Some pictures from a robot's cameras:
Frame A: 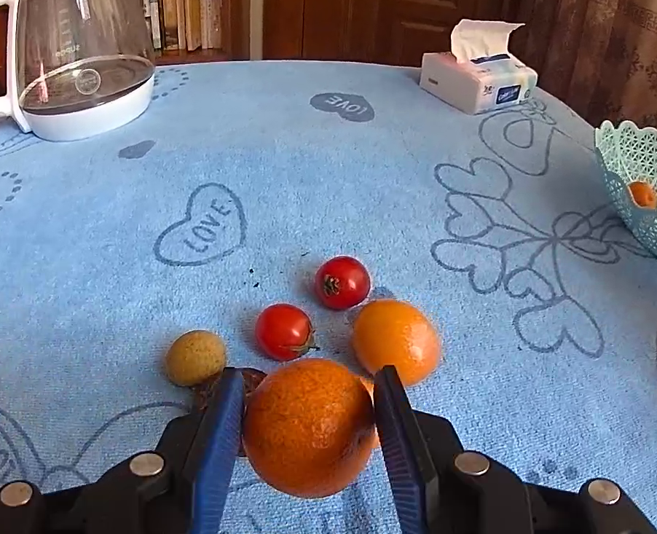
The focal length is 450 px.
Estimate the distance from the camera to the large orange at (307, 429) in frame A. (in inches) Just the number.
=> 4.1
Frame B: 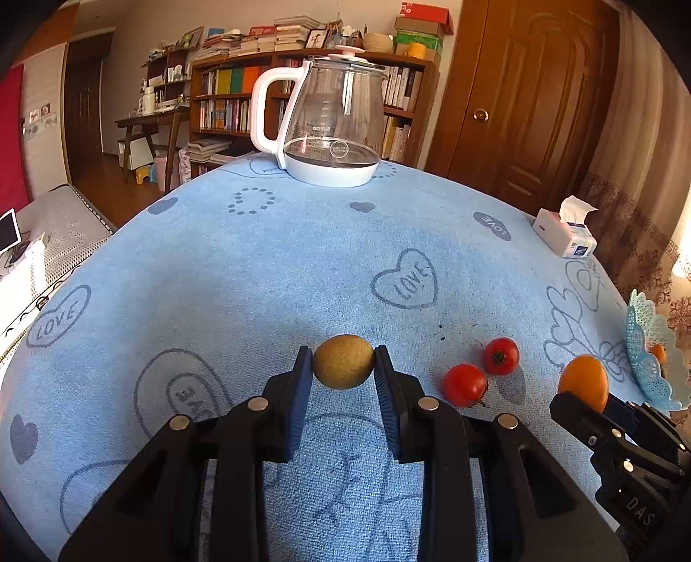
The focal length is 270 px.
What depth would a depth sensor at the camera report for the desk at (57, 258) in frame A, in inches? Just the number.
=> 9.8
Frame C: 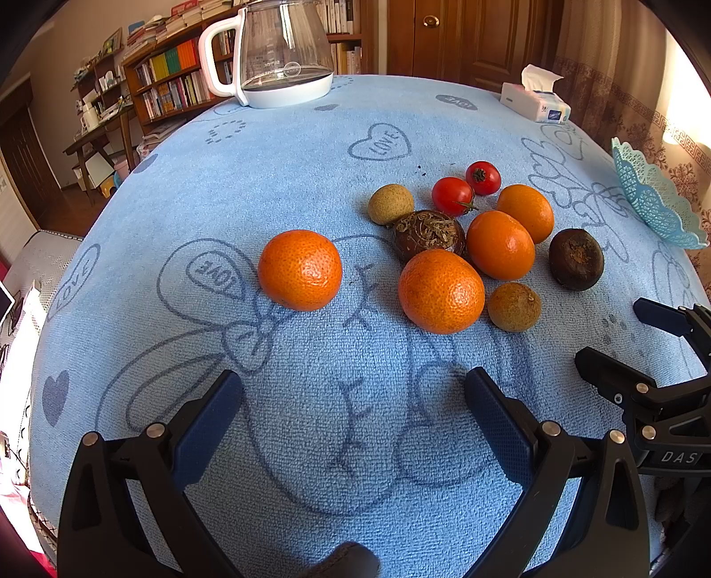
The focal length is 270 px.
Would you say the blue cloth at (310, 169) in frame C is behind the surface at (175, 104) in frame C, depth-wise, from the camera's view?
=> no
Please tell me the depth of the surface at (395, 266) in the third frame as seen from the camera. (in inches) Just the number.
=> 5.8
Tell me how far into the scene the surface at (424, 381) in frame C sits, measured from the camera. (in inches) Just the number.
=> 4.3
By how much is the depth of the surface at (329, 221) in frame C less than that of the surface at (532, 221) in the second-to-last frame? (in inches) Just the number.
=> 9.9
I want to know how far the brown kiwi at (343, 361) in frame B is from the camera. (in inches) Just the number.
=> 4.4
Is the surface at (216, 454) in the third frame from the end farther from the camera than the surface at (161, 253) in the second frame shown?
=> no
